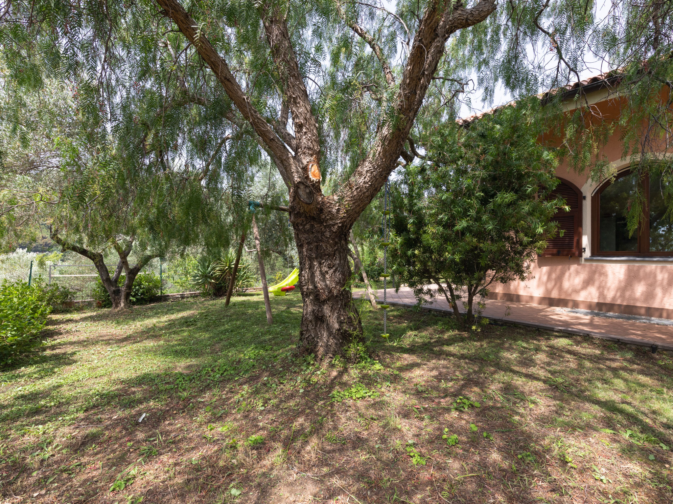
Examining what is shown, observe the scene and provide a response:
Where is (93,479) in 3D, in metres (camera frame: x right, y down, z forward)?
(-1.48, 1.39, 2.01)

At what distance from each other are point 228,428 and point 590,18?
5239 millimetres

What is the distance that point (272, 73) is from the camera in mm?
3270

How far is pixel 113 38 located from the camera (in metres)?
3.05

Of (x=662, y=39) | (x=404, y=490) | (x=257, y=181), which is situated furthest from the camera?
(x=257, y=181)

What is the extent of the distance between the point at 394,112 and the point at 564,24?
7.71ft

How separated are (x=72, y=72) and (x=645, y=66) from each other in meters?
4.91

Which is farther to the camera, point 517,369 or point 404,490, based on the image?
point 517,369

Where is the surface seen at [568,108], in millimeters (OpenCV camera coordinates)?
(3057, -1886, 4344)

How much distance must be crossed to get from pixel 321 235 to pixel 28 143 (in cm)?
289

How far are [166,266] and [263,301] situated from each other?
167 inches

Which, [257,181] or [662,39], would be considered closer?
[662,39]

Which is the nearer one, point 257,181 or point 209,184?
point 209,184

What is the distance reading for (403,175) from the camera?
4652 mm

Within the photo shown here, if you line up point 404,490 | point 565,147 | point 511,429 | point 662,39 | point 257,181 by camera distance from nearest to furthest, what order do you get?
point 404,490
point 511,429
point 662,39
point 565,147
point 257,181

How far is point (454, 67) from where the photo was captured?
5.36 meters

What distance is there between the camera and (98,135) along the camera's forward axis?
2.79 m

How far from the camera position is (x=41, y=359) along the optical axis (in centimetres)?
441

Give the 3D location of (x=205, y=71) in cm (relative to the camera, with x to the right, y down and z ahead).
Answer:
(-140, -193, 353)

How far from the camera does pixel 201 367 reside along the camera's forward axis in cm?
381

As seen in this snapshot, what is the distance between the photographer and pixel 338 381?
310cm

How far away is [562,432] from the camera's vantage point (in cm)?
232

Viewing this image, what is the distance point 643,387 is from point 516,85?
336 centimetres
